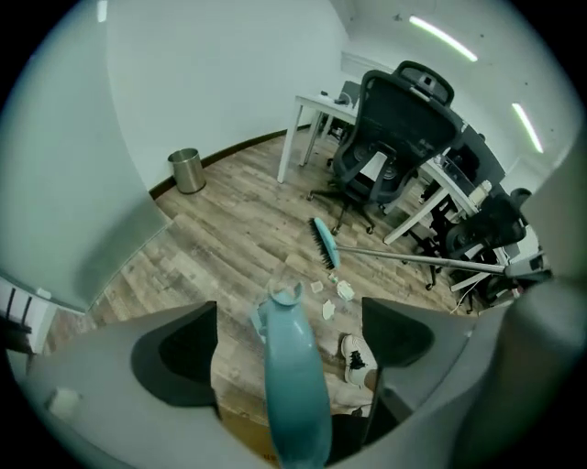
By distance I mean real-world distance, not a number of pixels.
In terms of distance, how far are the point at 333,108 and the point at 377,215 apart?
1130 millimetres

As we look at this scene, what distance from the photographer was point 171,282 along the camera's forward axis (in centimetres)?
57.3

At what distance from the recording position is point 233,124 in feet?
3.738

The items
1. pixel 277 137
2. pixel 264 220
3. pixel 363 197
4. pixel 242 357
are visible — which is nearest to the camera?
pixel 242 357

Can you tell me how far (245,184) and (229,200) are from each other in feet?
0.755

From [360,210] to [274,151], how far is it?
1.293 meters

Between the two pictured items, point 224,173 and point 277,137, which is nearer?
point 224,173

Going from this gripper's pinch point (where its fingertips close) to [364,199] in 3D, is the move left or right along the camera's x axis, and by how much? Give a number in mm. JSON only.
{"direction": "right", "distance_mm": 446}

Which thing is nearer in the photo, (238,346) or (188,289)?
(238,346)

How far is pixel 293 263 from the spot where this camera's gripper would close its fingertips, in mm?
723

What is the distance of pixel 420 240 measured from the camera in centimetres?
121.8

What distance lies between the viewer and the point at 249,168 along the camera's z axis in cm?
127.6

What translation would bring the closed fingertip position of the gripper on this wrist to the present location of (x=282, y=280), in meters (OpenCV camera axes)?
(-0.070, 0.210, 0.635)

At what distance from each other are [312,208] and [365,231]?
0.527m

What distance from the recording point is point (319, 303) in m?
0.720

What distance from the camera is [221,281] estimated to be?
2.161 feet

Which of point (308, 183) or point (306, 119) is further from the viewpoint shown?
point (306, 119)

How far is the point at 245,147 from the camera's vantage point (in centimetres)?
148.4

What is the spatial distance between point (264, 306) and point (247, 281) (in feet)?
0.564

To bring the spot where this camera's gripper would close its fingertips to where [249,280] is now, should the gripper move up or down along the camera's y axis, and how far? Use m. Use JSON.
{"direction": "down", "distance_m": 0.200}

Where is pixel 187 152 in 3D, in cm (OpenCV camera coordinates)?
(-81.9, -63.4, 82.1)

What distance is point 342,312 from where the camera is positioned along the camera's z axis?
713 mm

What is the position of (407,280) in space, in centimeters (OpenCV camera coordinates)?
(99.4, 40.9, 95.9)

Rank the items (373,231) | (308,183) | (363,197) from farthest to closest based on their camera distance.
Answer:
1. (308,183)
2. (373,231)
3. (363,197)

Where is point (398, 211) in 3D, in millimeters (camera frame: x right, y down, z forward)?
(1408, -305, 1568)

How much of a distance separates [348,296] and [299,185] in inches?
40.85

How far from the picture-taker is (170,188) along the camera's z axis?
898mm
